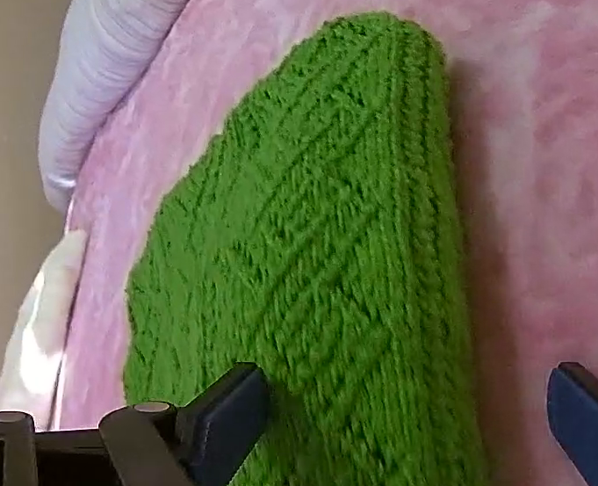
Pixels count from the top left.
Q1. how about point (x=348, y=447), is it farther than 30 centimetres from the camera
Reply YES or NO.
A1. NO

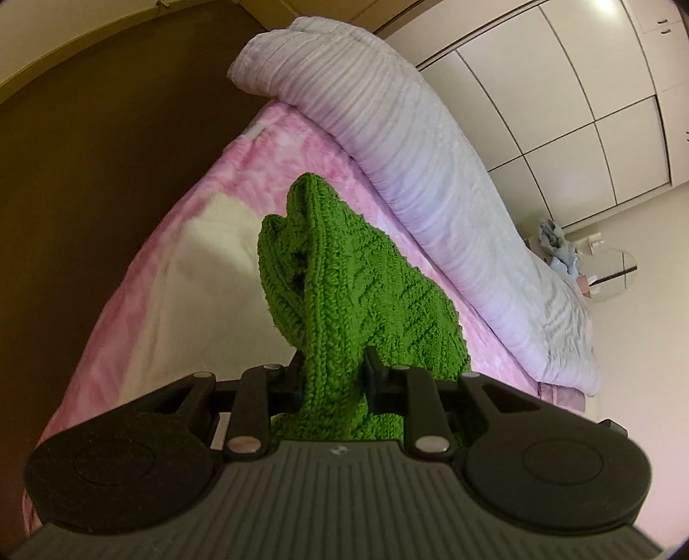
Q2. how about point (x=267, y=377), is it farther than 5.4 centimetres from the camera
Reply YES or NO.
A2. YES

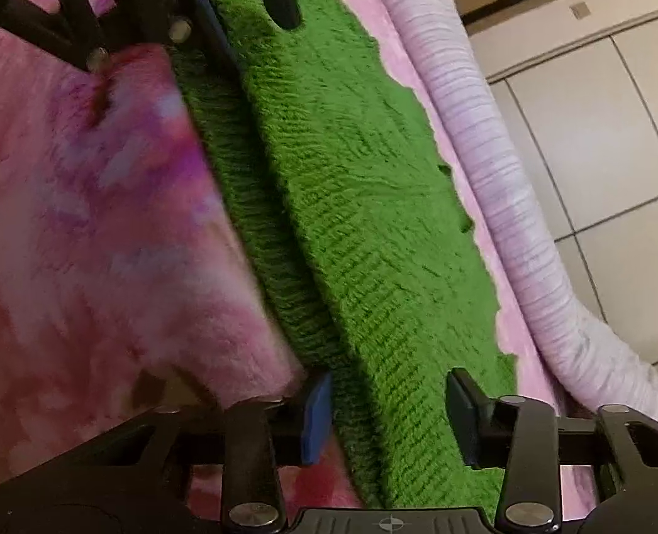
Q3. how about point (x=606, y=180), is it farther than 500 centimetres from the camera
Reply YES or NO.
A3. NO

